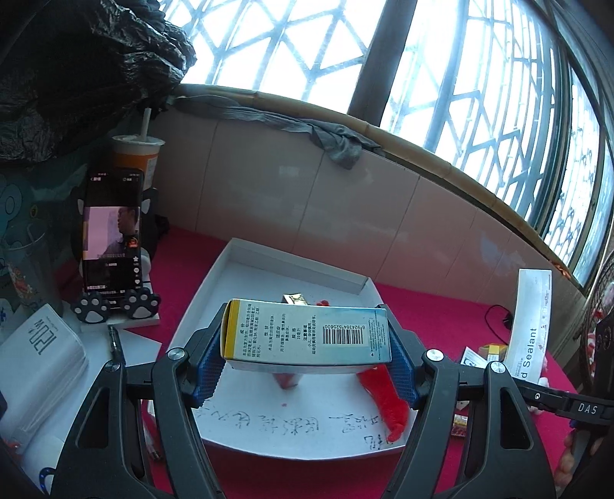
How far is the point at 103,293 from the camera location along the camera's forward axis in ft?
0.59

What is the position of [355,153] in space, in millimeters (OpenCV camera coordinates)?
(88, -169, 375)

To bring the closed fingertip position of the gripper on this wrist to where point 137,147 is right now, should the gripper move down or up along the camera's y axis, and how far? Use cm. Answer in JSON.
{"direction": "up", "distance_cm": 17.8}

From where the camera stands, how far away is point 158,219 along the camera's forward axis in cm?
36.3

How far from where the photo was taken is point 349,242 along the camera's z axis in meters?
0.47

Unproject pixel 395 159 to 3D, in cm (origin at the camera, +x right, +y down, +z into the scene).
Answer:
(18.6, -18.8, 43.0)

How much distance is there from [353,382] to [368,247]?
292 millimetres

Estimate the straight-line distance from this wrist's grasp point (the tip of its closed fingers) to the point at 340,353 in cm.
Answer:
5.0

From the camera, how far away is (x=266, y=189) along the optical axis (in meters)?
0.41

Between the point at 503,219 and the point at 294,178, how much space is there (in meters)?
0.64

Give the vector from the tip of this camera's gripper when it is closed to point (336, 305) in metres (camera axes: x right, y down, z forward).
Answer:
(0.053, 0.053, 0.247)

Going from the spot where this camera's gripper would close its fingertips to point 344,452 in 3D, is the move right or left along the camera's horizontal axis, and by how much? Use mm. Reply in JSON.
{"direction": "right", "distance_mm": 38}

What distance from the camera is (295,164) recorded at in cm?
39.6

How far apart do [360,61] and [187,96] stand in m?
0.47

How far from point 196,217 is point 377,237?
36.2cm

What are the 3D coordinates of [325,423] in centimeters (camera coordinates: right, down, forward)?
(2.2, 16.8, 18.8)

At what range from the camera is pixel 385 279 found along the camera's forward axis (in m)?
0.51

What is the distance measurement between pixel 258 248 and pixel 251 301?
0.992 feet

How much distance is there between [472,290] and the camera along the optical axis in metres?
0.56

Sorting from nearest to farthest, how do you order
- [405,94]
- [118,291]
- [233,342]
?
[233,342]
[118,291]
[405,94]

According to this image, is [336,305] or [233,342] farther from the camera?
[336,305]

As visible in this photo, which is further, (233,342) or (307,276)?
(307,276)

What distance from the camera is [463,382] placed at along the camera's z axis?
0.06 metres

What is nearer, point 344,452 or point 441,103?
point 344,452

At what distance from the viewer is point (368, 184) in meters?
0.42

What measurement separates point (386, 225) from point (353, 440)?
388 mm

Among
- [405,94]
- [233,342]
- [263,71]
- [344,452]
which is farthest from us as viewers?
[405,94]
